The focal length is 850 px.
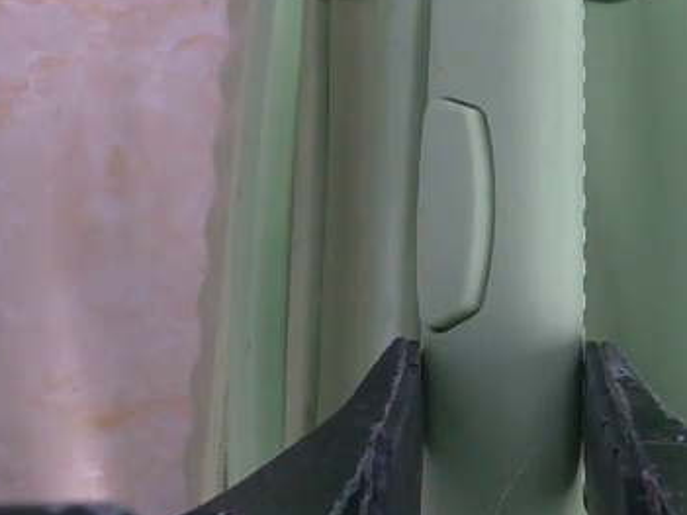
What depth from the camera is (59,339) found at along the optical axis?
35.9cm

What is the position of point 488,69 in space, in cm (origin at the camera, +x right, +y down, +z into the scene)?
(2.4, -3.0, 13.5)

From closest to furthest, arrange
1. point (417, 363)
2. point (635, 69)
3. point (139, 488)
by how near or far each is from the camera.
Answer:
point (417, 363)
point (635, 69)
point (139, 488)

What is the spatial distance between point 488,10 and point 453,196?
0.105 ft

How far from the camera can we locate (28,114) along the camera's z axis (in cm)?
36.3

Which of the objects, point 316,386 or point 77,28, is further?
point 77,28

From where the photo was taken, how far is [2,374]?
352mm

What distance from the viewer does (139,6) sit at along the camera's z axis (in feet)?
1.244

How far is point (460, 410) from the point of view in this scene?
128mm

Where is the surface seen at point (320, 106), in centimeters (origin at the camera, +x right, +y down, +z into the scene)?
(-0.4, -2.9, 16.8)

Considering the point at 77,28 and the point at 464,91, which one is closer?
the point at 464,91

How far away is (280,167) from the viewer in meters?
0.166

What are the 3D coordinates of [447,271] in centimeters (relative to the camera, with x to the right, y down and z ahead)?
(1.6, 0.2, 13.1)

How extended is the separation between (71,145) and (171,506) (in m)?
0.152

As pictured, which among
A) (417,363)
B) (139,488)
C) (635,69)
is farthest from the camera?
(139,488)

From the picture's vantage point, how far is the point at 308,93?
16.8cm

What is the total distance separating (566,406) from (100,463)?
272mm

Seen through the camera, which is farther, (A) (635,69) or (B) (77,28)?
(B) (77,28)

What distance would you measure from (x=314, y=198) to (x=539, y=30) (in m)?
0.056

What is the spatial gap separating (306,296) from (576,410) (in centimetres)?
6.1

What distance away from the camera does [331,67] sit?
169 mm

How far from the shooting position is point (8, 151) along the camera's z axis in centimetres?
36.0

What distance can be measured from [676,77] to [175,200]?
10.41 inches
